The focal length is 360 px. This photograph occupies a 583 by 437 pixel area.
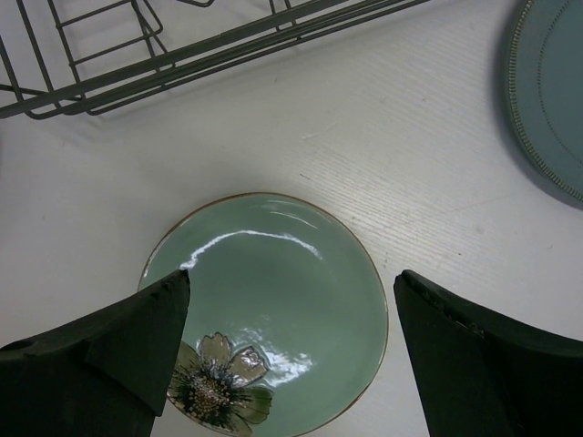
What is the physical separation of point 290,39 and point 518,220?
0.235 m

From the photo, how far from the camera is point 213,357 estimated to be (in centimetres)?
29.1

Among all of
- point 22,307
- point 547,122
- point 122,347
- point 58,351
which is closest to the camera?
point 58,351

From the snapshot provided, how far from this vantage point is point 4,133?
29.3cm

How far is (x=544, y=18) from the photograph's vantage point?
0.267 m

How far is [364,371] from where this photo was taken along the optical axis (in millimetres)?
293

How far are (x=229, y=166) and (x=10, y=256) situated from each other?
20.2 cm

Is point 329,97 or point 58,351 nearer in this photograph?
point 58,351

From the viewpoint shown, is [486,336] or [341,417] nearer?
[486,336]

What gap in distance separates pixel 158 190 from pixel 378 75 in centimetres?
20.0

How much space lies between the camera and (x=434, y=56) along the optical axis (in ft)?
0.924

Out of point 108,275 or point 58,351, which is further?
point 108,275

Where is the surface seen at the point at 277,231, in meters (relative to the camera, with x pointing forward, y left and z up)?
(0.286, 0.015, -0.009)

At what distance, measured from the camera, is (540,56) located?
271mm

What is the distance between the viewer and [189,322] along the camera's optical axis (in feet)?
0.955

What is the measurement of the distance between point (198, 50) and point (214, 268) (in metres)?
0.164

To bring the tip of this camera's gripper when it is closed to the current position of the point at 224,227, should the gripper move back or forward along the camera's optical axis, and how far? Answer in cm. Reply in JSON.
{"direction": "forward", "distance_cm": 13.4}

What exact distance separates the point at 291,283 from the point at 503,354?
226 mm

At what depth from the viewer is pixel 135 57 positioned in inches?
11.22

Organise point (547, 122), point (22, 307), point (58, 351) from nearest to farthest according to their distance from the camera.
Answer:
1. point (58, 351)
2. point (547, 122)
3. point (22, 307)

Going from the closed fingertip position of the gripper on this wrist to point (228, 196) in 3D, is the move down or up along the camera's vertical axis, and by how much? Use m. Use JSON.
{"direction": "up", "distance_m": 0.043}

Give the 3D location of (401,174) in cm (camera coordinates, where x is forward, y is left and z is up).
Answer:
(28.8, -8.5, 3.7)

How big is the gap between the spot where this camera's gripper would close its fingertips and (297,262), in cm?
14.3

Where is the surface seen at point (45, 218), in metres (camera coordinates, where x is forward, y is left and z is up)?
(0.297, 0.210, 0.002)

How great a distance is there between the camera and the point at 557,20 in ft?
0.882

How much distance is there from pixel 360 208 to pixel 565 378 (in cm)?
23.7

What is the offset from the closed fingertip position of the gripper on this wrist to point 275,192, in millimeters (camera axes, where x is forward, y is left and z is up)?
(142, 14, 46)
